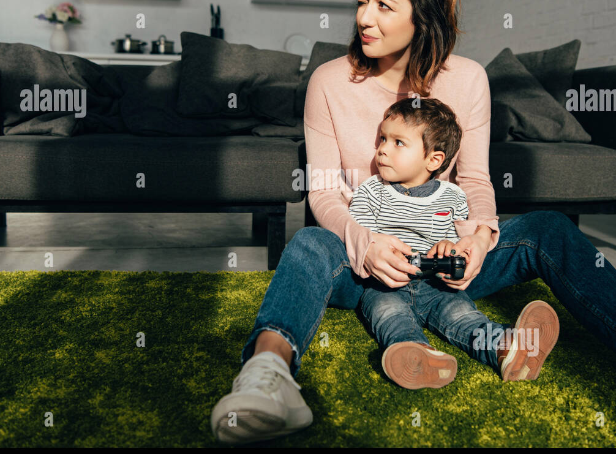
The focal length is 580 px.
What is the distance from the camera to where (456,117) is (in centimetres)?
127

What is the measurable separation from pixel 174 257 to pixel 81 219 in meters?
1.01

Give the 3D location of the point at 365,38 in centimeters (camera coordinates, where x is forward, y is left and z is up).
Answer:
(121, -12, 39)

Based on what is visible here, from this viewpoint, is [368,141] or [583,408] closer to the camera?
[583,408]

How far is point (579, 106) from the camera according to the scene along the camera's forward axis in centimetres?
217

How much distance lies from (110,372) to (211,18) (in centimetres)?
476

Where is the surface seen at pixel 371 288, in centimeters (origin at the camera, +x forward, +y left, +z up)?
(117, -13, -12)

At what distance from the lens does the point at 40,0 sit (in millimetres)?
5103

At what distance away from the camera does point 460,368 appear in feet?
3.56

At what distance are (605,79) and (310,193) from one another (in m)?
1.33

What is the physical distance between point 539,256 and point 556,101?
1.34 metres

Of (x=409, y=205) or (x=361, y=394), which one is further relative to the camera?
(x=409, y=205)

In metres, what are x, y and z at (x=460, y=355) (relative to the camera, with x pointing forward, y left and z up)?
(1.15, -0.30, -0.25)

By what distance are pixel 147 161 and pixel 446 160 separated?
3.27 feet

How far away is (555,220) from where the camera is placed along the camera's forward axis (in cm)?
112

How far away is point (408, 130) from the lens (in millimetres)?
1181

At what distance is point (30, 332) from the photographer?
4.18ft

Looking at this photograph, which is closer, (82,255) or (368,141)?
(368,141)

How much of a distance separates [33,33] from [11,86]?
348 cm

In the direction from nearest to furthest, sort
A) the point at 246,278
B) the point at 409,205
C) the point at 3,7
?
the point at 409,205 < the point at 246,278 < the point at 3,7

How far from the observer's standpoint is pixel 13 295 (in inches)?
59.6

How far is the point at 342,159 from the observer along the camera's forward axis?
1.36m

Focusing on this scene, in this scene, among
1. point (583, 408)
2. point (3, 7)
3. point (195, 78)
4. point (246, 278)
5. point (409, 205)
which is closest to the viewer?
point (583, 408)
